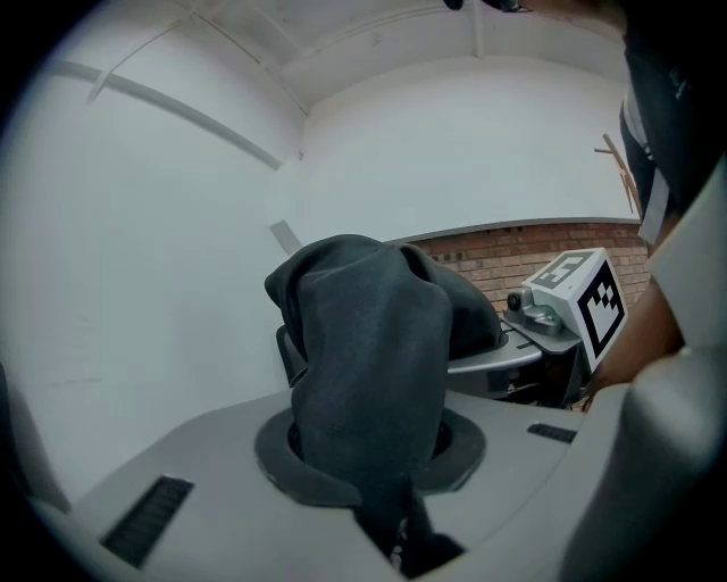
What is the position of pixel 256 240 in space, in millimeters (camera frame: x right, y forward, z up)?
(-654, 899, 305)

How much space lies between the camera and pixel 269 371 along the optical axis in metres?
0.835

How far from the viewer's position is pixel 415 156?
82.8cm

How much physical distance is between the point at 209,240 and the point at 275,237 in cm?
43.6

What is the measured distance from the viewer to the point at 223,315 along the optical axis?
668 millimetres

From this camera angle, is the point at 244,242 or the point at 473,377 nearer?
the point at 473,377

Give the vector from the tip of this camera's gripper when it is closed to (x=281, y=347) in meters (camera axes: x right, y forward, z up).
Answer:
(-0.464, 0.736, -0.248)

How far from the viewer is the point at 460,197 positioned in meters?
0.743

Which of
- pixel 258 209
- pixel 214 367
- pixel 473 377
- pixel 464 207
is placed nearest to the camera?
pixel 473 377

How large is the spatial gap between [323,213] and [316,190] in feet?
0.699

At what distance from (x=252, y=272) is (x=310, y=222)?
506 millimetres

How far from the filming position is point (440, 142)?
30.27 inches

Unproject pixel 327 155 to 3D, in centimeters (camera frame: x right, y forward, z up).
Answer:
(-28.4, 106.6, 101.8)

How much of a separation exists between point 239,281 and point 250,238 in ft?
0.891

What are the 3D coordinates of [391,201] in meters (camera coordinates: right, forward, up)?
(0.142, 0.883, 0.499)

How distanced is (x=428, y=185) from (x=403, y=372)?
1007 millimetres

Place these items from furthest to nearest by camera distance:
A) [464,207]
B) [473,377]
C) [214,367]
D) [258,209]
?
[258,209], [464,207], [214,367], [473,377]

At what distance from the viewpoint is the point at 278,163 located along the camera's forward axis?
3.295 feet

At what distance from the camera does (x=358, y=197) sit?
3.149ft

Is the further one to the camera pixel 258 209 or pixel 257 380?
pixel 258 209

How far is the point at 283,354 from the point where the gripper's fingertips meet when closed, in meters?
0.903

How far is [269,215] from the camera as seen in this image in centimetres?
100.3

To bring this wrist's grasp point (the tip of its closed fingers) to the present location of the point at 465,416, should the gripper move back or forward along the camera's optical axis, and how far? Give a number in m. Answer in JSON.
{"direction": "back", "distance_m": 0.054}

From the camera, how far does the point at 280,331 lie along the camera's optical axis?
869 mm

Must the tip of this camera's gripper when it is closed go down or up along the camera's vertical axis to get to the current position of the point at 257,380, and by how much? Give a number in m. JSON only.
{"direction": "down", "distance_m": 0.413}

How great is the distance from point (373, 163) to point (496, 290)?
3.448 ft

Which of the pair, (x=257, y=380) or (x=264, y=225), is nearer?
(x=257, y=380)
